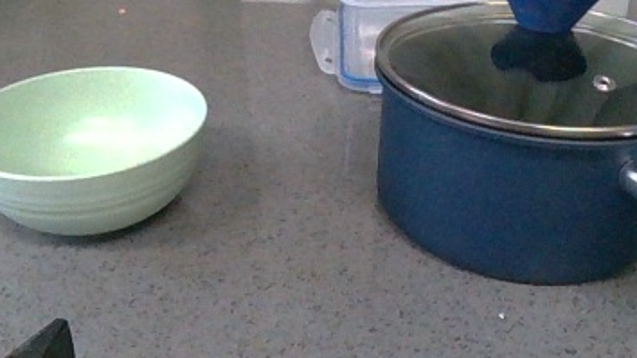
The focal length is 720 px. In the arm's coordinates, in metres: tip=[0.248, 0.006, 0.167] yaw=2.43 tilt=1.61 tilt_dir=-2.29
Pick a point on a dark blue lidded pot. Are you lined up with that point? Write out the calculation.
Dark blue lidded pot: pixel (540, 144)
Where the gripper would land if lowered vertically: below the picture
Gap right in the picture ≈ 0.094 m
Gap up in the picture ≈ 0.197 m
Picture right, in the arm's axes = (cos(yaw), sin(yaw)) = (cos(2.43), sin(2.43)) = (-0.757, 0.653)
Picture up, in the arm's axes = (-sin(yaw), cos(yaw)) = (-0.653, -0.757)
Move = gap right * picture right + gap up * picture up = 0.094 * (-0.757, 0.653) + 0.197 * (-0.653, -0.757) = (-0.200, -0.088) m
New position = tip + move = (0.248, 0.006) + (-0.200, -0.088) = (0.048, -0.082) m
Distance to move = sqrt((-0.200)^2 + (-0.088)^2) = 0.219 m
Lined up (within 0.02 m)? 0.219 >= 0.02, so no
